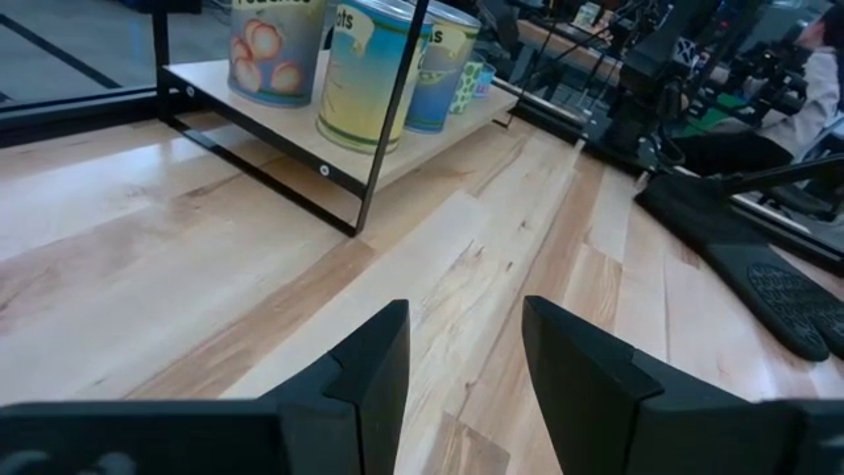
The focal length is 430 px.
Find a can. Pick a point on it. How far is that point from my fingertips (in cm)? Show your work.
Where the fingertips would meet: at (465, 317), depth ~ 11.0 cm
Can: at (277, 25), depth ~ 30.2 cm
Ahead = object depth - fingertip depth = 30.2 - 11.0 = 19.2 cm
Right of the fingertips ~ -11.6 cm
Down from the fingertips ~ -17.3 cm
Total distance = sqrt(ahead**2 + right**2 + down**2) = sqrt(19.2**2 + (-11.6)**2 + (-17.3)**2) = 28.3 cm
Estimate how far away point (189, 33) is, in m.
2.491
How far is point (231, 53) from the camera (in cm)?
32.4
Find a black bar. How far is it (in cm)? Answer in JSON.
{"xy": [33, 40], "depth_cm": 196.8}
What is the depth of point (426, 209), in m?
0.382
